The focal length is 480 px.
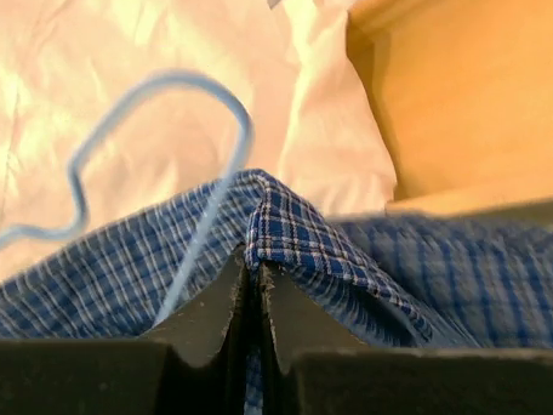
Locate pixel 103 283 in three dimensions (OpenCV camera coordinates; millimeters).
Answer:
(-69, 30, 189)

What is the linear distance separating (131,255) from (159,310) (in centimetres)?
2.4

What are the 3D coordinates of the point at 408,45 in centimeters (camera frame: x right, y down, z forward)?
(12.8, -15.7, 45.7)

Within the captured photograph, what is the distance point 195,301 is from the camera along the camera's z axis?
0.321ft

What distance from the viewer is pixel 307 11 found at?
470 mm

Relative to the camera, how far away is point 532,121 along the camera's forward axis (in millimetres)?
323

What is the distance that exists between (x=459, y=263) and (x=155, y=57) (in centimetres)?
36.9

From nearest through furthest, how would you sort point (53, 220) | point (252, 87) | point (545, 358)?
point (545, 358) < point (53, 220) < point (252, 87)

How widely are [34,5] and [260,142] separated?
0.238 meters

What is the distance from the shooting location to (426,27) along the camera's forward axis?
0.439 meters

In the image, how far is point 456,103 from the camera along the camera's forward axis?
1.273 ft

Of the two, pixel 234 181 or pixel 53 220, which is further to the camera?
pixel 53 220

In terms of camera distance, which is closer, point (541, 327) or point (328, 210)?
point (541, 327)

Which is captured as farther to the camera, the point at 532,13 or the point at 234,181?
the point at 532,13

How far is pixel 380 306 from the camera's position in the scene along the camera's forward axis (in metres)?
0.148

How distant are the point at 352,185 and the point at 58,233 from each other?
25.6 cm

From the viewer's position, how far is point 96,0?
0.417 m

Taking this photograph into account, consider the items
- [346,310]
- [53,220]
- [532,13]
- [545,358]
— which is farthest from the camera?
[53,220]

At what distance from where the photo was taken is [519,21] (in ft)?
1.147

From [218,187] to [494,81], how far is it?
27.7cm

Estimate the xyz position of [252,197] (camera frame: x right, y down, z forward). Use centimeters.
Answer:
(-0.8, -0.4, 16.7)

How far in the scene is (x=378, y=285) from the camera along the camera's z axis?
14.2 cm

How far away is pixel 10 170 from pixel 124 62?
0.139 m
